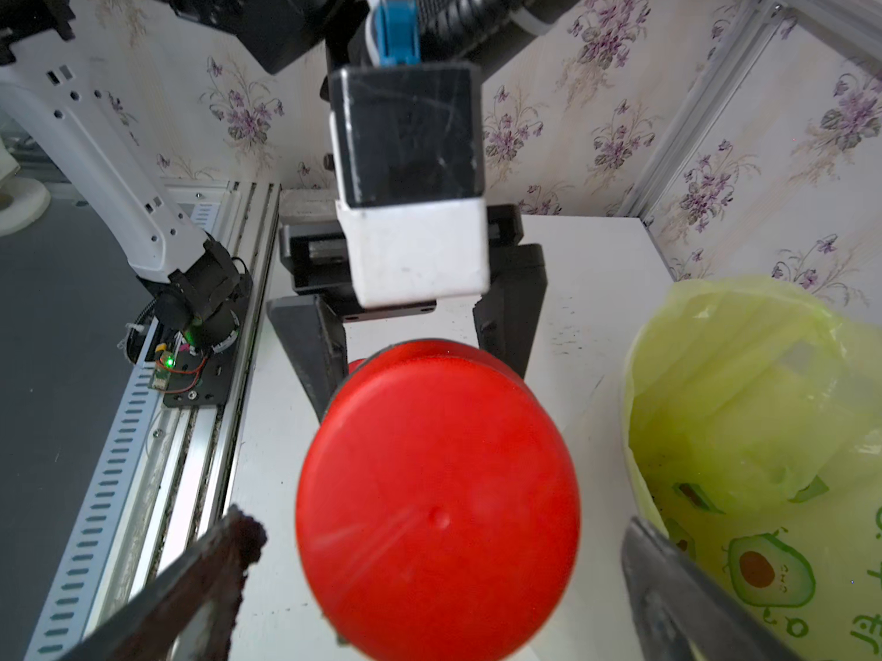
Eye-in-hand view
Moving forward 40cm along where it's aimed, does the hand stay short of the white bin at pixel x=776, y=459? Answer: No
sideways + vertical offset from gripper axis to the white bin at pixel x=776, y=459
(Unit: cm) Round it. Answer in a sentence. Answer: The alignment correction needed for the white bin at pixel x=776, y=459 in the end effector's frame is 27cm right and 14cm down.
